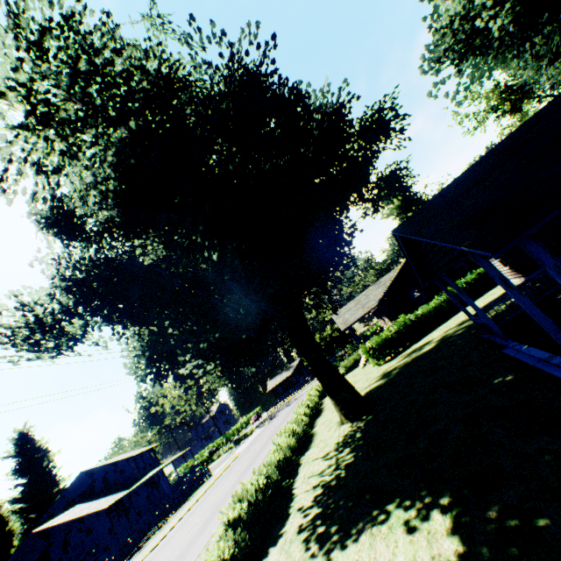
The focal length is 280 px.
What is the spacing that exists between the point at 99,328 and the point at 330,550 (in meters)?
12.8

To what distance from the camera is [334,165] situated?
18969 mm

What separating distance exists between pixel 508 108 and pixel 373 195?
106 feet

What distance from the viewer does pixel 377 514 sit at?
6992 mm

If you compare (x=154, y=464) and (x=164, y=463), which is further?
(x=154, y=464)

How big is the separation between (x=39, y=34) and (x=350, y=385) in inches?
810

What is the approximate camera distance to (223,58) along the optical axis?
1452 centimetres

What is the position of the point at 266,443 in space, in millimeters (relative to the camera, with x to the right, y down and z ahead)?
(-1514, 17019, 29359)

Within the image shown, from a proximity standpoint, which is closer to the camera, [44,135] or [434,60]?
[44,135]

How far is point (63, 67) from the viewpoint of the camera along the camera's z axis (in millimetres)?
11578

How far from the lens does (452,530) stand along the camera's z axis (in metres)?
5.16

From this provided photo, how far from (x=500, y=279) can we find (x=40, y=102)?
1397 cm

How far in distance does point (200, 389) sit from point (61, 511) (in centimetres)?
4187

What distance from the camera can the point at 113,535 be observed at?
28.9 metres

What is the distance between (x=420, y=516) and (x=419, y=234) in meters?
6.53

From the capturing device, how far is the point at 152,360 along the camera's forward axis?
16.5 m

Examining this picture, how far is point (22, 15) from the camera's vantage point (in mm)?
10750

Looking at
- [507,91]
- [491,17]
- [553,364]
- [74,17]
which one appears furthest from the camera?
[507,91]

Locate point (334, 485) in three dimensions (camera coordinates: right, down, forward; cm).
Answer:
(193, 733, 1005)

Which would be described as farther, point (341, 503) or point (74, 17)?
point (74, 17)

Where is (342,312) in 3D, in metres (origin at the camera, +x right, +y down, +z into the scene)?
(7.37, 3.81, 33.44)

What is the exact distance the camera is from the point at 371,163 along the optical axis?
1959 cm

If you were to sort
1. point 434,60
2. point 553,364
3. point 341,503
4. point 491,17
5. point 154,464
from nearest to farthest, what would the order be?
point 553,364, point 341,503, point 491,17, point 434,60, point 154,464
